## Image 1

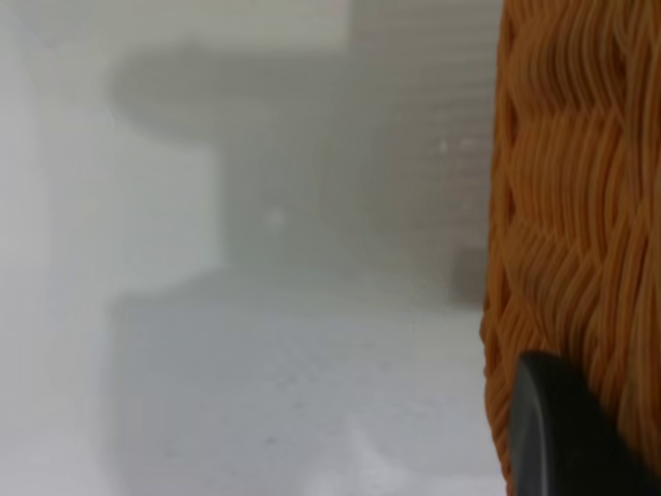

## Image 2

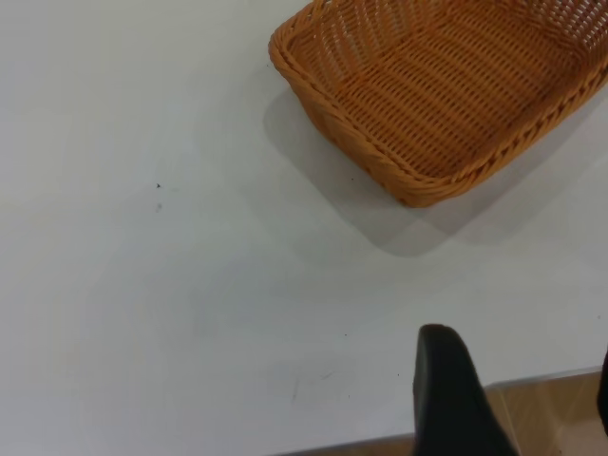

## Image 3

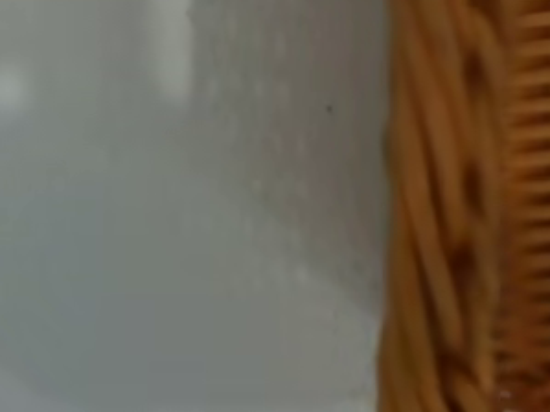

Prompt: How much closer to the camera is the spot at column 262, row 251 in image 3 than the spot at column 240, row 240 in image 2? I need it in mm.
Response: 225mm

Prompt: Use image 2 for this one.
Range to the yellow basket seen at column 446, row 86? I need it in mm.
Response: roughly 523mm

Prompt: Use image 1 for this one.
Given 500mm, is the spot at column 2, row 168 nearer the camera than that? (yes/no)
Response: yes

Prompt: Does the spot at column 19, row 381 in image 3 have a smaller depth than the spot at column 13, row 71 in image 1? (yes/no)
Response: no

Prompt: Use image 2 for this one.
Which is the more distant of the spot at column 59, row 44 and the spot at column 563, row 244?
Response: the spot at column 59, row 44

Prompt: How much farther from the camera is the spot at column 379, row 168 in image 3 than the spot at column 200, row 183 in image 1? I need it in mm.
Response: 35mm

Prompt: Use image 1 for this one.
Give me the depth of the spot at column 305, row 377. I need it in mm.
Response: roughly 229mm

